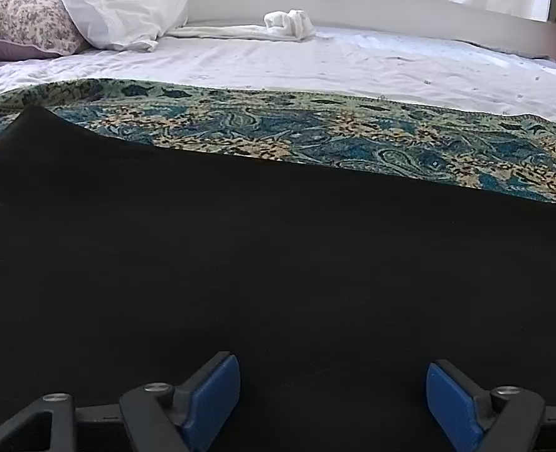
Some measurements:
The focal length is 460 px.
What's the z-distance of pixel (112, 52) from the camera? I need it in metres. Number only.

0.925

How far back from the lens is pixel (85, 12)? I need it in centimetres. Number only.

91.6

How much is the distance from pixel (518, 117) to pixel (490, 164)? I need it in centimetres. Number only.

22.7

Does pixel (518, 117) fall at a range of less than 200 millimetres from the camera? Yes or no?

no

